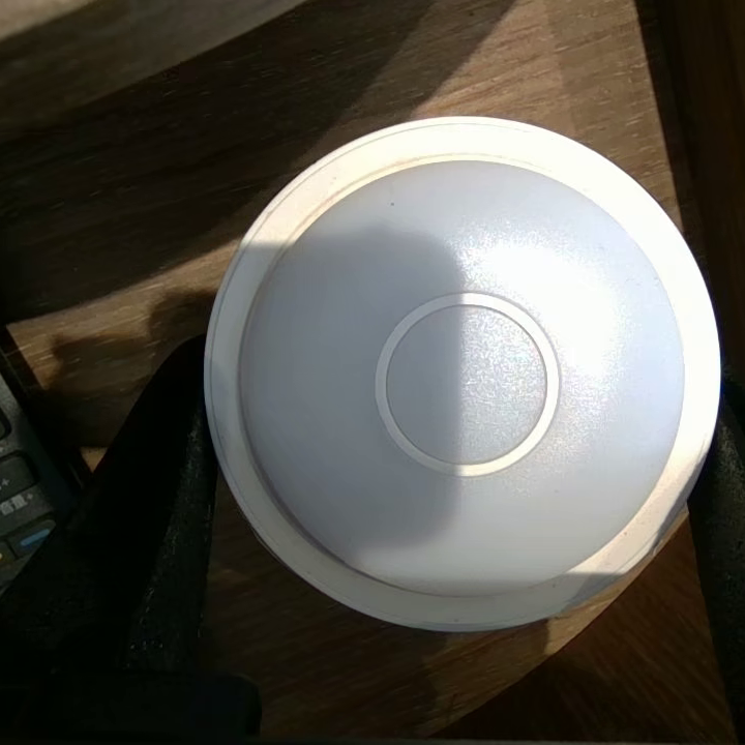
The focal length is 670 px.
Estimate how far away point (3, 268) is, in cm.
14.3
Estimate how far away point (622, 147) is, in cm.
16.3
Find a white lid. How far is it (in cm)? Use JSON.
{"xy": [465, 358], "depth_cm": 8.8}
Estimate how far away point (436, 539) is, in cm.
9.0
